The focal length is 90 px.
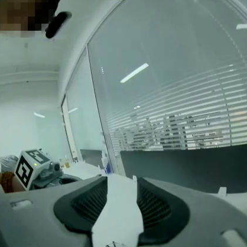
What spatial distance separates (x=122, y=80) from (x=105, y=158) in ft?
2.348

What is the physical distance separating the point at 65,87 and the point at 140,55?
174.5cm

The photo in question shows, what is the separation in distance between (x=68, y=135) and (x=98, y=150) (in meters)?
1.665

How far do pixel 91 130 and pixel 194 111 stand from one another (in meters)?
0.986

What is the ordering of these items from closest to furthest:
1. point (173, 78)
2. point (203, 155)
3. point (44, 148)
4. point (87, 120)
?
1. point (203, 155)
2. point (173, 78)
3. point (87, 120)
4. point (44, 148)

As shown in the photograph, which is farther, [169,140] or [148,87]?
[148,87]

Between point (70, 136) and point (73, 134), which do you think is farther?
point (70, 136)

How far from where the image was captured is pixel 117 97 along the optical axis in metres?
0.686

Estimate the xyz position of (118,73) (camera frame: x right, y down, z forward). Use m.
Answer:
(-0.038, -0.386, 0.648)

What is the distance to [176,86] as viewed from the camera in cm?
39.1

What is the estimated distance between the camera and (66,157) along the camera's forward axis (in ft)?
4.344

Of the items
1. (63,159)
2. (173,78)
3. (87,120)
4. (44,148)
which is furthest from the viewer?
(44,148)

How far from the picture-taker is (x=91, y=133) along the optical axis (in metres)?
1.048

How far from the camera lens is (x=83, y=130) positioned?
1.205 meters

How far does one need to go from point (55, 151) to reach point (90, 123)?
1855 mm

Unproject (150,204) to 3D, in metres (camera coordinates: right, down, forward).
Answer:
(0.029, 0.084, 0.070)

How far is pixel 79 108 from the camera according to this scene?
4.052 ft

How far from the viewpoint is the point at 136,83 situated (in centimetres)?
55.7

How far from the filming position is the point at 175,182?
390 millimetres

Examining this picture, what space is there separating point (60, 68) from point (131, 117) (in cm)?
243.9

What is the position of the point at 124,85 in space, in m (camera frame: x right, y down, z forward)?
(0.011, -0.274, 0.620)

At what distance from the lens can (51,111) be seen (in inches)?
80.97

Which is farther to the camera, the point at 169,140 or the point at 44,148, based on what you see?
the point at 44,148
